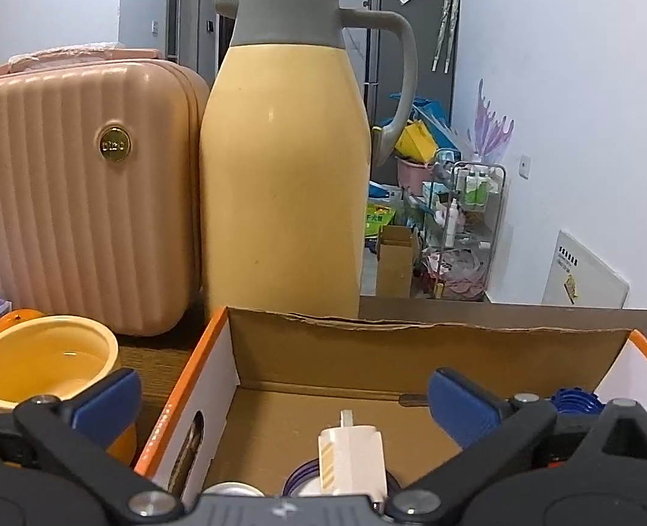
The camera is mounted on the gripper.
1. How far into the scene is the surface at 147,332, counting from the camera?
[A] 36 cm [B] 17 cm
A
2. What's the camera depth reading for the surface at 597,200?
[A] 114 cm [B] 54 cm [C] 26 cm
A
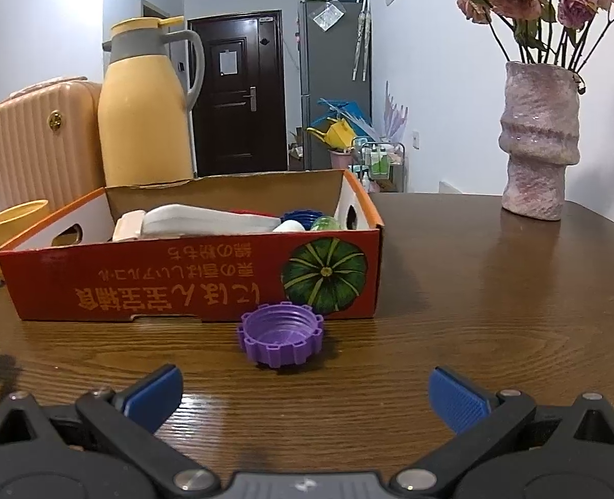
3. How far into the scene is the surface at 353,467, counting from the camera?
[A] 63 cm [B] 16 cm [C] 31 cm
B
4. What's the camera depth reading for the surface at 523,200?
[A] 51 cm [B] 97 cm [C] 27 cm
A
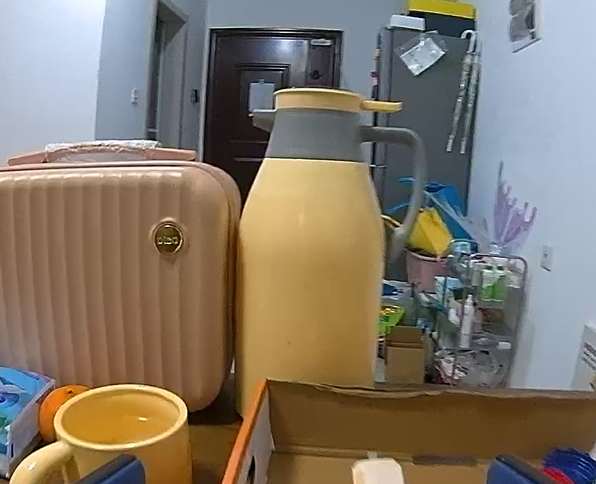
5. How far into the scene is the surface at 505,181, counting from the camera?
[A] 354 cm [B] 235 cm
B
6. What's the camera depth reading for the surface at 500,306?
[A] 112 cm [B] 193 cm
B
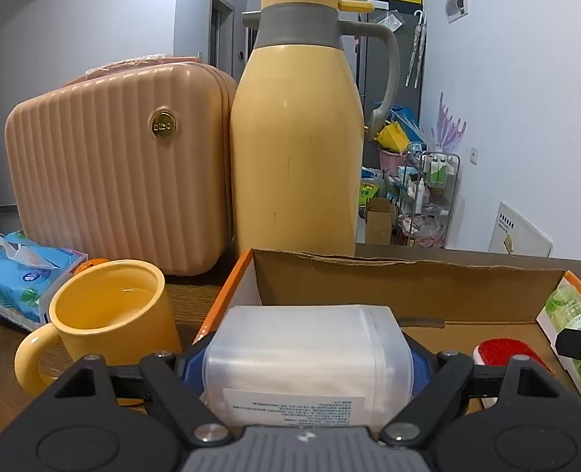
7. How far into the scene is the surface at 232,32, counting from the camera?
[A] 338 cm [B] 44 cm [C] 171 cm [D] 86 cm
A
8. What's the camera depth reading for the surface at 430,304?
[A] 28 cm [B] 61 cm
A
